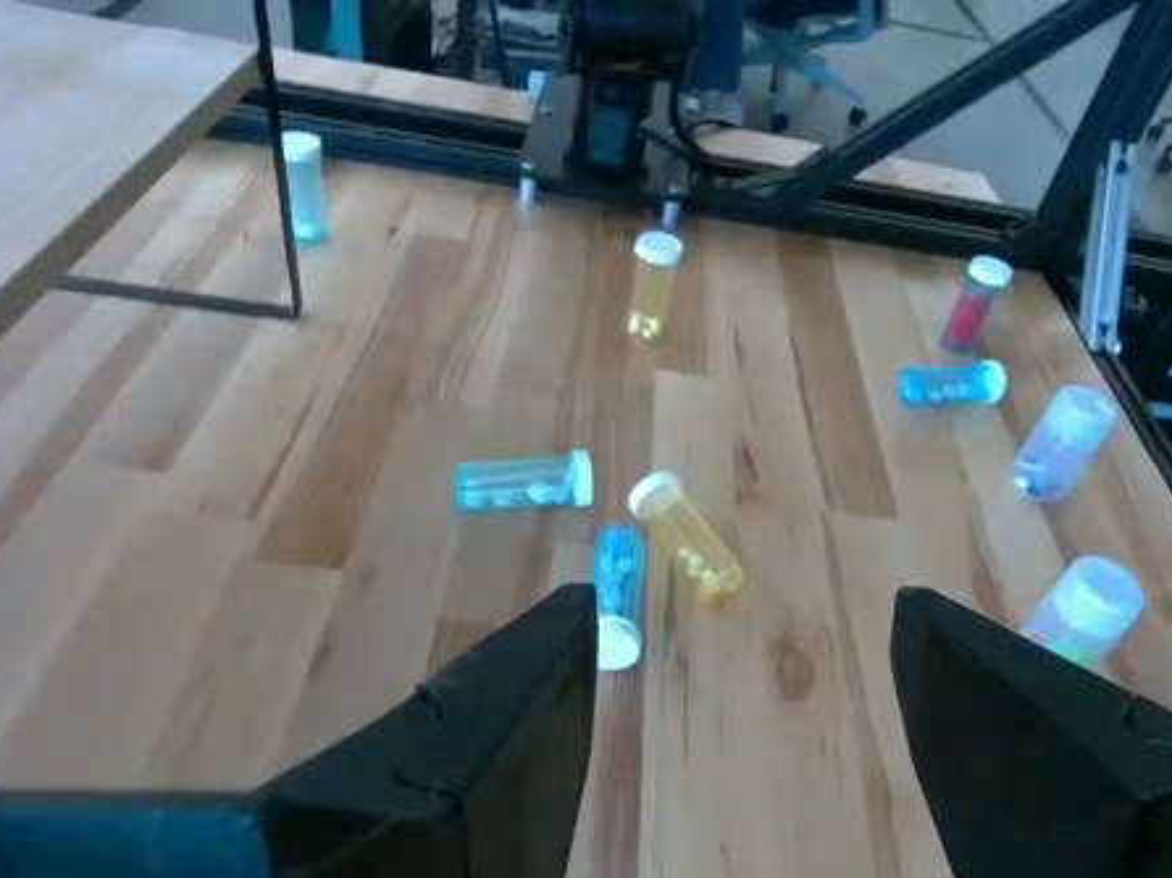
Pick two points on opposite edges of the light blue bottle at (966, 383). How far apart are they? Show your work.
Physical size ≈ 6.8 cm
Edges: (899, 387), (1004, 381)
Size in pixels = sqrt((1004 - 899)^2 + (387 - 381)^2) = 105 px
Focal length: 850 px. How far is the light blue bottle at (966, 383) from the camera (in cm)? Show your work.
Depth = focal length * physical size / size in pixels = 850 * 6.8 / 105 = 55.0 cm
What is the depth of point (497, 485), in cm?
40.0
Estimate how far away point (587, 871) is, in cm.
29.5
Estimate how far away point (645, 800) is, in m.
0.317
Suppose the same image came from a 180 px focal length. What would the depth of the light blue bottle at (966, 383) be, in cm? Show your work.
Depth = focal length * physical size / size in pixels = 180 * 6.8 / 105 = 11.7 cm
